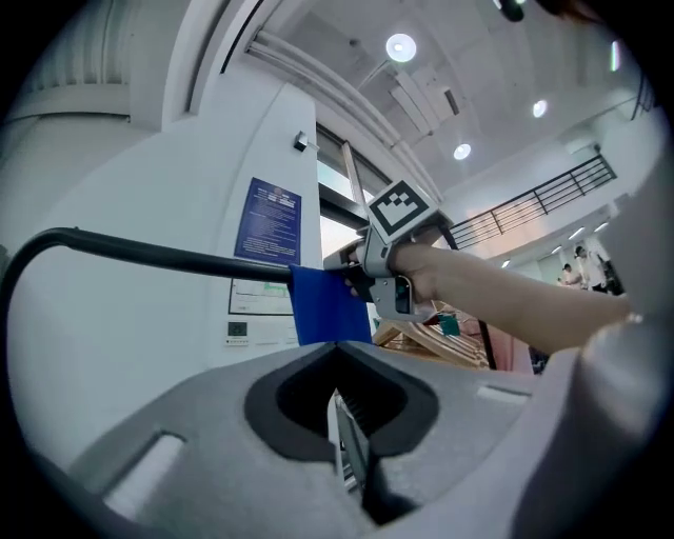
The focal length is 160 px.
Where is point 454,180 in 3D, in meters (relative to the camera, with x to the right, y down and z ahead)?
(3.825, -2.840, 4.106)

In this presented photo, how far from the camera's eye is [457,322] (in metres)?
0.30

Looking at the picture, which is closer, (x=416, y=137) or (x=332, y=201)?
(x=332, y=201)

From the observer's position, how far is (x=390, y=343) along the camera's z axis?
22.59 inches

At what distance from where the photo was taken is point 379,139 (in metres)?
2.81

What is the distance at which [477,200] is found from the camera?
3651 millimetres

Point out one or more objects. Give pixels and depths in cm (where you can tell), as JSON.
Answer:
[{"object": "cloth", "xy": [329, 306], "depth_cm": 25.0}, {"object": "pole", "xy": [158, 255]}]

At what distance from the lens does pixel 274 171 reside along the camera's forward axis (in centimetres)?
81.2

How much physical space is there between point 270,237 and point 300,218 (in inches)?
9.12

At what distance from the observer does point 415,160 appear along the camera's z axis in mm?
3372

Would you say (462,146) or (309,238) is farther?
(462,146)

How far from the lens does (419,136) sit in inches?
117.58

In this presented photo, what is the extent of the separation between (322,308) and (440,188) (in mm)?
6044

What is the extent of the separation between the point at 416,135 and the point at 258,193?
170.69 inches

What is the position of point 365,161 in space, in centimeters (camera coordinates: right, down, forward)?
(62.9, -230.9, 305.8)

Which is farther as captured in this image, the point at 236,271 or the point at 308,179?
the point at 308,179

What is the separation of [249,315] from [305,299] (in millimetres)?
420

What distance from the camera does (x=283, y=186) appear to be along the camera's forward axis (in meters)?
0.82
